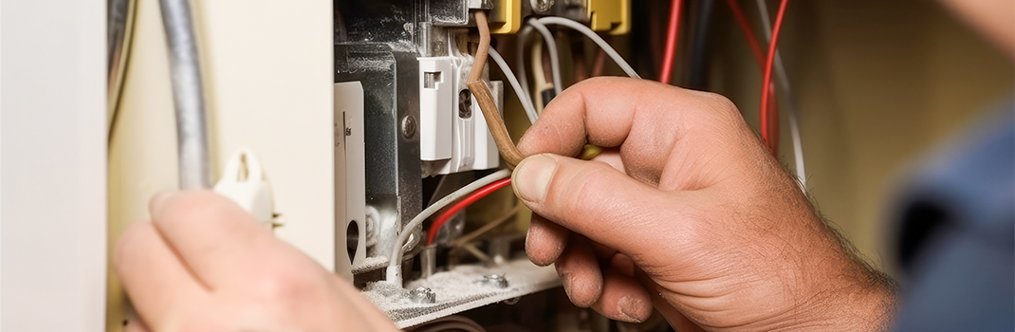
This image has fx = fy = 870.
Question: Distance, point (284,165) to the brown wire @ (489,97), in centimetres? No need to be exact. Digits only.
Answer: 11

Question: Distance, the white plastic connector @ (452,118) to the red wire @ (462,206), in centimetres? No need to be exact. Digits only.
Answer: 4

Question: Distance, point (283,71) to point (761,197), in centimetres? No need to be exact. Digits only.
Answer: 18

